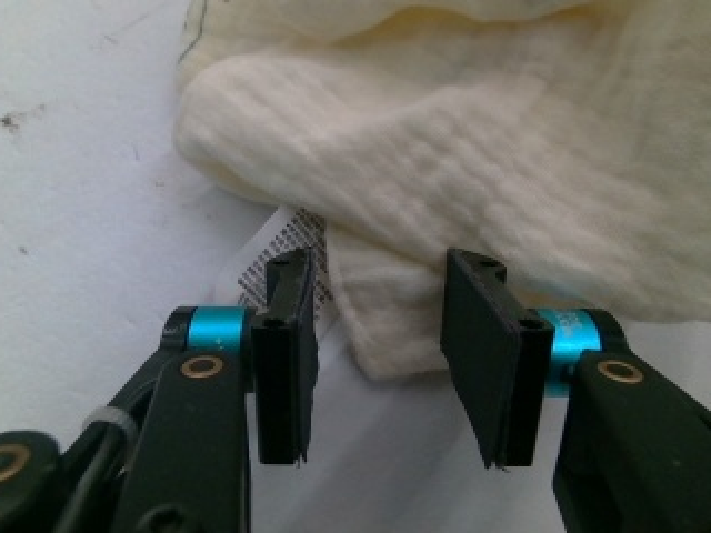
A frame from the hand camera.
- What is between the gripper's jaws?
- A corner of the fabric
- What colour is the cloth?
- Cream
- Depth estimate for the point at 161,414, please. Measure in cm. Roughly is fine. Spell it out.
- six centimetres
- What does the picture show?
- A black robot gripper with shiny blue parts is open around the corner of a crumpled cream cloth with a printed label, on a white surface.
